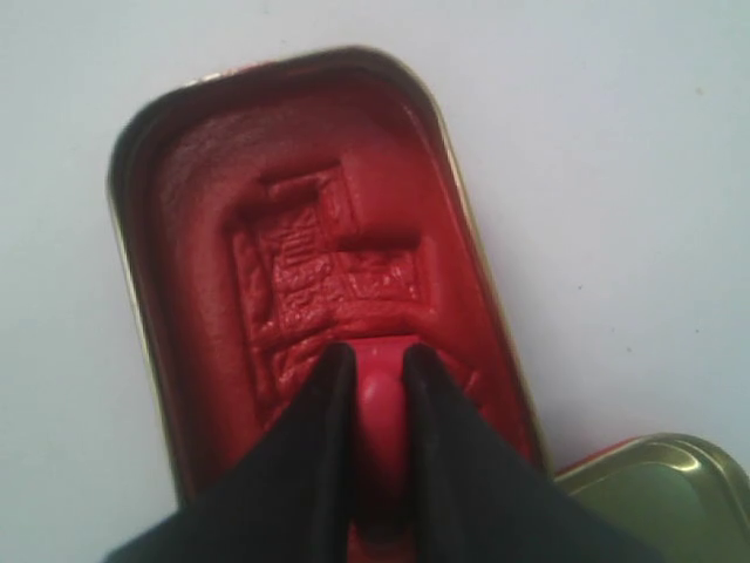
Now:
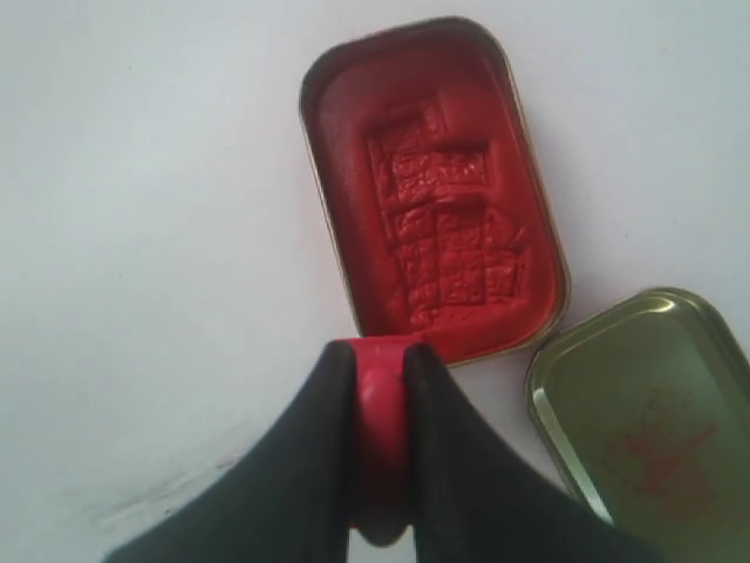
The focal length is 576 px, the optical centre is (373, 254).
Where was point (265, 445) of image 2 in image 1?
on the gripper
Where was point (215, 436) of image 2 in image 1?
out of view
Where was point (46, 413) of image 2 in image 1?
out of view
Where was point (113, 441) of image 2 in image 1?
out of view
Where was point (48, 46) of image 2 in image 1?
out of view
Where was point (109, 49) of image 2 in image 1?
out of view
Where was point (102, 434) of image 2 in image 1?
out of view
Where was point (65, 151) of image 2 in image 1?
out of view
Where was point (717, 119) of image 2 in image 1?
out of view
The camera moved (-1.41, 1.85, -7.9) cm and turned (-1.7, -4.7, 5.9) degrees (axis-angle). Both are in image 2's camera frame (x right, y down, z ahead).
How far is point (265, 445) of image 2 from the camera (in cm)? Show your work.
Match in image 1: it moves with the camera, so can't triangulate
Estimated depth ~ 8.2 cm
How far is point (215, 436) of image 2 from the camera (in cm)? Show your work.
Match in image 1: out of view, so can't triangulate
Estimated depth ~ 23.7 cm
